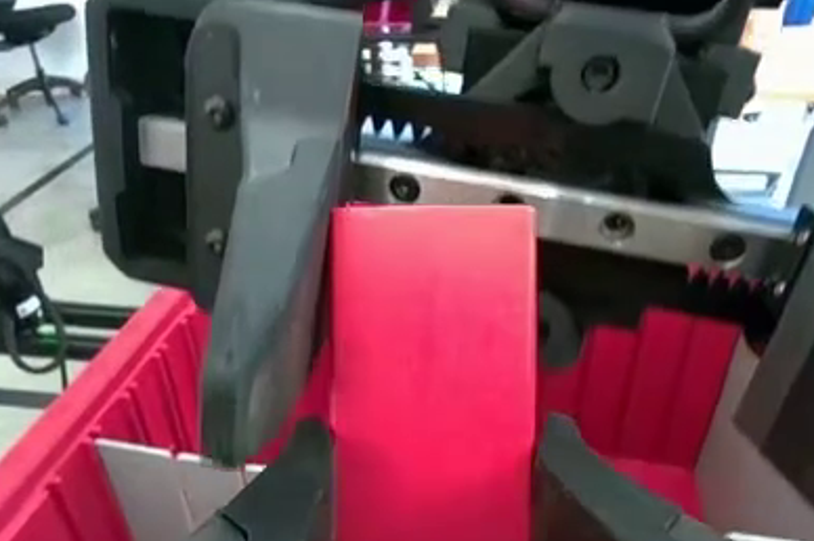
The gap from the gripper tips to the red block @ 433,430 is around 0.7 cm.
